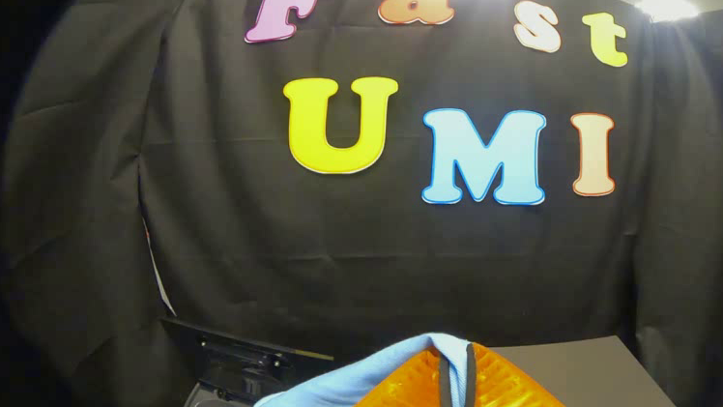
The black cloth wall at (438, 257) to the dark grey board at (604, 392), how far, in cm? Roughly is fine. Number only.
67
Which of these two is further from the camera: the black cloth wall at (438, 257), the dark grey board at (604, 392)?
black cloth wall
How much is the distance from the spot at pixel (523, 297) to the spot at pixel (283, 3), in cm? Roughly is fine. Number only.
135
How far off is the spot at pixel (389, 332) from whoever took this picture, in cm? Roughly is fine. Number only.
96
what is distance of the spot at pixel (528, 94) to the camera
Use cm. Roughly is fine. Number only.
78
